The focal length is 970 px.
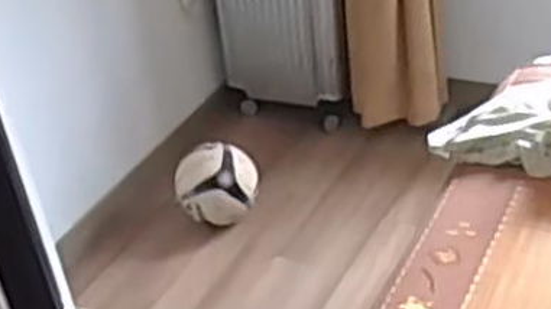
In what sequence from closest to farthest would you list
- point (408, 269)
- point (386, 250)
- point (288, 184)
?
point (408, 269) → point (386, 250) → point (288, 184)

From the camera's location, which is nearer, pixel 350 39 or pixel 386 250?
pixel 386 250

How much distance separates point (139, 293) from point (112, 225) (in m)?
0.242

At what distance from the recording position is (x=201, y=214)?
2.338 m

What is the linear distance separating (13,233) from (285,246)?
0.801m

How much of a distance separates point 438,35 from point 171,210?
0.879 meters

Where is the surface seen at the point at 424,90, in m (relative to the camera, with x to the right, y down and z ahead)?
(0.411, -0.177, 2.671)

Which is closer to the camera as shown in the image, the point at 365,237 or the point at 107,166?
the point at 365,237

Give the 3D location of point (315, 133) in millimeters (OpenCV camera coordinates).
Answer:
(117, -60, 2806)

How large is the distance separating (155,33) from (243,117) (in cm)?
38.6

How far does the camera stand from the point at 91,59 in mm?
2552

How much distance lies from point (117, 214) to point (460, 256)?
4.019 feet

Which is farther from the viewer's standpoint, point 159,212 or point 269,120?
point 269,120

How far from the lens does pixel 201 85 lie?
9.027 feet

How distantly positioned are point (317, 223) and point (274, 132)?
42.1 centimetres

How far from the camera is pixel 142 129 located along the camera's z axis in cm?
268.5

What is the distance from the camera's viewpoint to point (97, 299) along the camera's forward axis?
232.7cm

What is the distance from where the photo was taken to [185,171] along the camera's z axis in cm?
240.1

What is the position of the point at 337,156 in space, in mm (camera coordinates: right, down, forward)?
(174, 6, 2710)

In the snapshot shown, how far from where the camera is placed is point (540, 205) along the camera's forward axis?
1.590 metres

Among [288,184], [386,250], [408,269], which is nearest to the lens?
[408,269]

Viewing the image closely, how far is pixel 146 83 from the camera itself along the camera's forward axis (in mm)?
2658

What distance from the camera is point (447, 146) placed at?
1.765m
